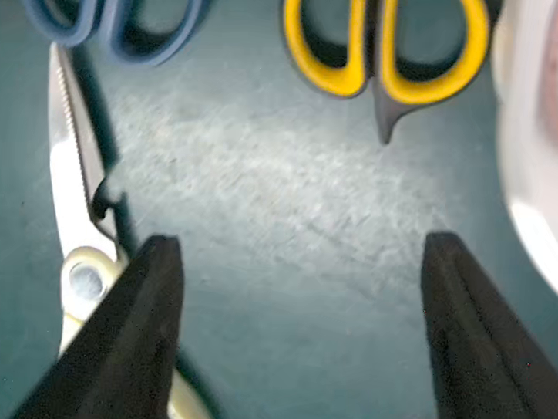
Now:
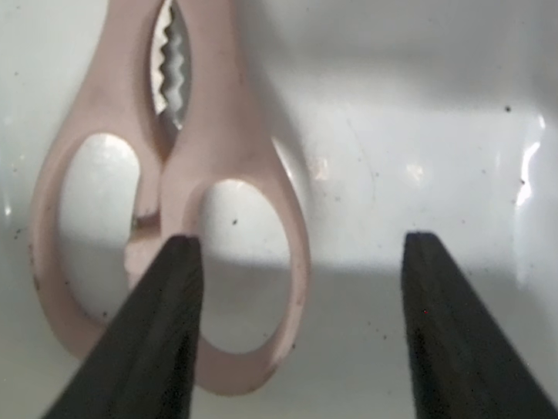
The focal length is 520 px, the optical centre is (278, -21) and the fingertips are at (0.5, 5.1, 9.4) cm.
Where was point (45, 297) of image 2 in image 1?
[549, 82]
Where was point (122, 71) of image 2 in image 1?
out of view
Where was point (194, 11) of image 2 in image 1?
out of view
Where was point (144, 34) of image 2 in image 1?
out of view
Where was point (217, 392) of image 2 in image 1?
out of view
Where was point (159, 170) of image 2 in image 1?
out of view
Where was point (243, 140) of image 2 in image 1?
out of view
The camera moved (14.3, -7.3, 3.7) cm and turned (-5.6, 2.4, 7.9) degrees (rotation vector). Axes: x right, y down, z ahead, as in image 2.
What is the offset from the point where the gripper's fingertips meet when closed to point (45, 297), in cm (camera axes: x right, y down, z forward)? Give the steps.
Same point in image 1: (549, 82)
Lens distortion: small
Without the rotation = (549, 82) rotated by (5.6, -2.4, -7.9) degrees = (527, -7)
Shift in x = 527 − 45 = 482 px
Pixels from centre = 527 − 278 = 249 px
Depth = (focal length × move right − pixels from centre × move ahead) / shift = (520 × 14.3 − 249 × 3.7) / 482 = (7436 − 921.3) / 482 = 6514.7 / 482 = 13.5 cm
Right of the camera ≈ -6.1 cm
Down from the camera ≈ 7.7 cm
From the fingertips = (right, down, depth) − fingertips = (-6.1, 7.7, 13.5) − (0.5, 5.1, 9.4) = (-6.6, 2.6, 4.1) cm
Would closing now pinch that exact spot? no
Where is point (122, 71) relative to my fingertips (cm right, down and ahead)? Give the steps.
Same point in image 1: out of view, so can't triangulate
Depth ≈ 11.4 cm
Right of the camera = (x − centre x) × depth / focal length = (122 − 278) × 11.4 / 520 = -3.4 cm
Down from the camera = (y − centre y) × depth / focal length = (71 − (-21)) × 11.4 / 520 = 2.0 cm
From the fingertips = (right, down, depth) − fingertips = (-3.4, 2.0, 11.4) − (0.5, 5.1, 9.4) = (-3.9, -3.1, 2.0) cm
Would closing now pinch that exact spot? no
